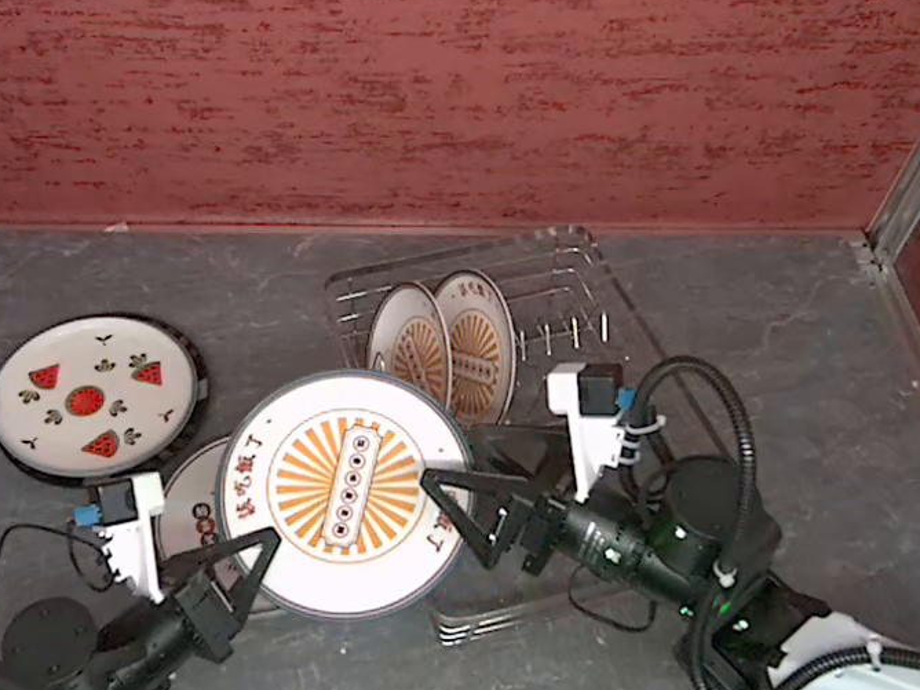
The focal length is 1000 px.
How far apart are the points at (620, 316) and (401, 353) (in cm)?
23.9
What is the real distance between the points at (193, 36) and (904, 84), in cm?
79.3
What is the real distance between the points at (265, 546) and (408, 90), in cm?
57.1
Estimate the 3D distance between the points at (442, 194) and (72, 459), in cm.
55.2
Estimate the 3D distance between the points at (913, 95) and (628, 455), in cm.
71.8
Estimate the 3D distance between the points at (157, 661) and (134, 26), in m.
0.67
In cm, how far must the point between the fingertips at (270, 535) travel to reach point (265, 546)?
1.3
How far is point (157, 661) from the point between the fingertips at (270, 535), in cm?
13.0
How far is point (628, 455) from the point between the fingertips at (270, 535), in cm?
28.0
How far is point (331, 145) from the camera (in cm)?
117.7
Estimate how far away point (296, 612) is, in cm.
77.4
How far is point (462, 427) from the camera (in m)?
0.76
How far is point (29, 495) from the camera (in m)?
1.00
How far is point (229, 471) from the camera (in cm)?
74.9
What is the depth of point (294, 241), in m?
1.24
